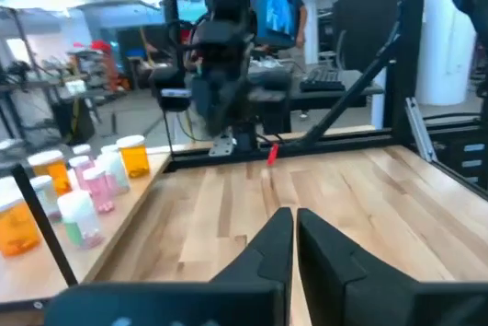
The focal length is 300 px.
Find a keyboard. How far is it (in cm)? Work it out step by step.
Pixel: (323, 79)
Edge pixels: (302, 80), (339, 78)
Span in the image = sqrt((339 - 302)^2 + (80 - 78)^2) = 37 px
Real span: about 13.7 cm
Distance = focal length * real span / span in the image = 300 * 13.7 / 37 = 111.1 cm
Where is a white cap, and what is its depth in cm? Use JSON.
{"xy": [47, 157], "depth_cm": 46.9}
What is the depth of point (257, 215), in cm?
46.6
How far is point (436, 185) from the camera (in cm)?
50.2
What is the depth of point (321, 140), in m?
0.71
